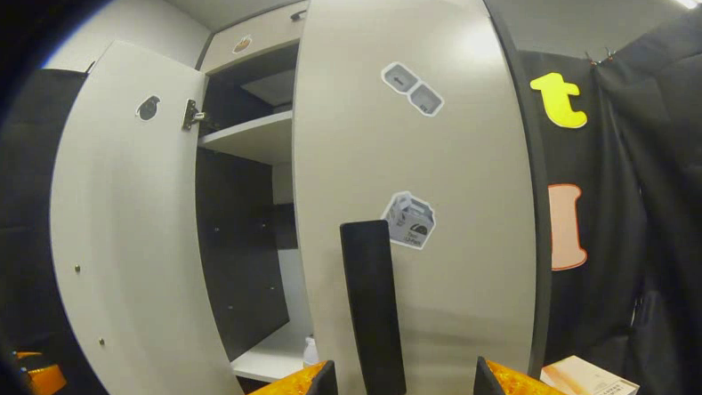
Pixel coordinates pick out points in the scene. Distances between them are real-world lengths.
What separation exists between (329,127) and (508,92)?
213 millimetres

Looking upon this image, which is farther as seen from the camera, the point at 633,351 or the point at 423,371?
the point at 633,351

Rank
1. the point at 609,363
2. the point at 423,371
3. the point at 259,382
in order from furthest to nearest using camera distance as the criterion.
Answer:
the point at 609,363 > the point at 259,382 > the point at 423,371

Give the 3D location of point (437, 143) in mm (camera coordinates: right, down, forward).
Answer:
(85, -64, 276)

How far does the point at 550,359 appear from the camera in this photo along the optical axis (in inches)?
25.14

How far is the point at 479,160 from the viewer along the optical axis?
0.897 feet

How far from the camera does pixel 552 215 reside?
71.0cm

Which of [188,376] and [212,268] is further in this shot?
[212,268]

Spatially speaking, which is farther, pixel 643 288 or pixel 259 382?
pixel 643 288

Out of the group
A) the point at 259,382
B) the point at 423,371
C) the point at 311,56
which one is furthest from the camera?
the point at 259,382

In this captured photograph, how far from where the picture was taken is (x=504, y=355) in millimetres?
247

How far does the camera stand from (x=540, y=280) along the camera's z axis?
257 millimetres

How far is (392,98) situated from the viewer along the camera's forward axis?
281 mm

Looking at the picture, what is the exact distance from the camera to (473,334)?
0.252 meters

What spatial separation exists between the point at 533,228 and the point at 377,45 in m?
0.298

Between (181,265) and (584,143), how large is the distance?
1146mm

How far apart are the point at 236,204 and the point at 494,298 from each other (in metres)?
0.492

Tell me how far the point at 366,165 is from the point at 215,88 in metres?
0.407

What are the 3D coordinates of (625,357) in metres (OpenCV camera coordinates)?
(0.953, 0.598, 0.479)

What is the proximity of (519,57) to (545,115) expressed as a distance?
643 mm

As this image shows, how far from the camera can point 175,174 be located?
381mm

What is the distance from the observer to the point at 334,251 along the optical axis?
26.0cm

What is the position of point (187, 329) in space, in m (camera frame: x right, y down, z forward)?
(-0.257, 0.200, 0.330)
